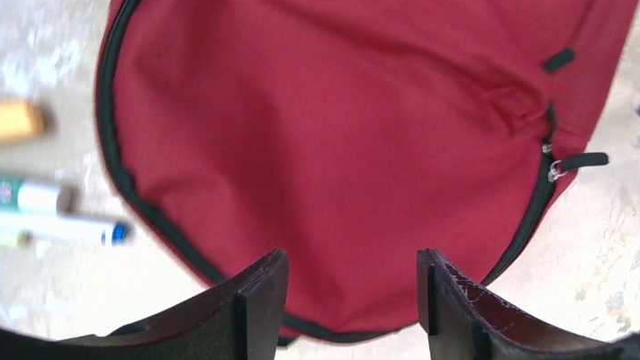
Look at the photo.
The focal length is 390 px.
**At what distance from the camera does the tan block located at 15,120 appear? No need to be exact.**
0.24m

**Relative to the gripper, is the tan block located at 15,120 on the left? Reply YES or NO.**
YES

